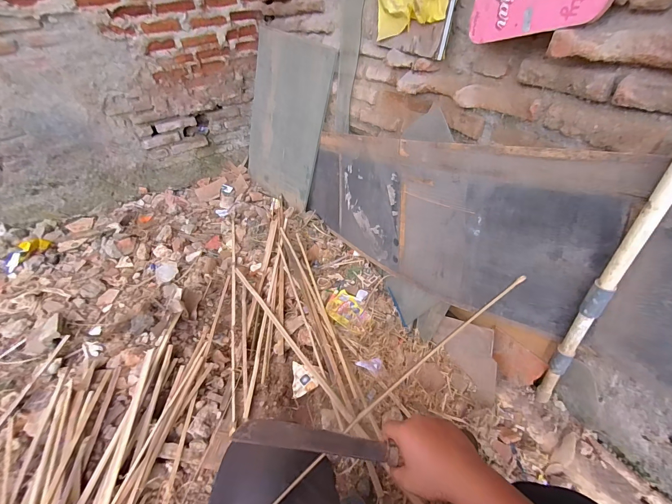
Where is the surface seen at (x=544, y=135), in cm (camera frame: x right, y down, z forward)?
(44.9, -25.0, 68.0)

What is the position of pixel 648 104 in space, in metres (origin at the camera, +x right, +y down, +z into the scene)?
(0.496, -0.234, 0.502)

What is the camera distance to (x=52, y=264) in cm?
144.6

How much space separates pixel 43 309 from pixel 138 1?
140.6cm

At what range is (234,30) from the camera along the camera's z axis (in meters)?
1.661

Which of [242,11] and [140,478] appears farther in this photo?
[242,11]

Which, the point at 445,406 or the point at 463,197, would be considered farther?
the point at 445,406

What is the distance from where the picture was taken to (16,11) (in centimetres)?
131.4

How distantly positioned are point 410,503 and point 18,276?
5.757ft

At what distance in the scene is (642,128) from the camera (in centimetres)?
52.1

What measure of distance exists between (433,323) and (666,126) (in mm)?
681

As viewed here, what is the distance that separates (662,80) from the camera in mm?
484

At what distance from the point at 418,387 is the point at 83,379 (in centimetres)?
99.4

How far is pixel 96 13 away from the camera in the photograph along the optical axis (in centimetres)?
141.7

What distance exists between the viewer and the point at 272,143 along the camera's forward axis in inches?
66.73

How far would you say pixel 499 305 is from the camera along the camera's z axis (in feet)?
2.615

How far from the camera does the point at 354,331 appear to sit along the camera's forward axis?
1.022 meters

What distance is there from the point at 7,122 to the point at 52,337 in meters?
1.110

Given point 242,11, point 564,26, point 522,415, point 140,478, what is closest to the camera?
point 564,26

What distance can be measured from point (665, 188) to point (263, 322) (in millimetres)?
1030

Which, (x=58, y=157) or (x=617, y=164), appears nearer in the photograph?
(x=617, y=164)

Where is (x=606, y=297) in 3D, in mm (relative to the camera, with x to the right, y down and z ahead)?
(497, 85, 582)

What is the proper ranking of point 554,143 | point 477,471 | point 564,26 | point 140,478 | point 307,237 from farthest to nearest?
point 307,237 → point 140,478 → point 554,143 → point 564,26 → point 477,471
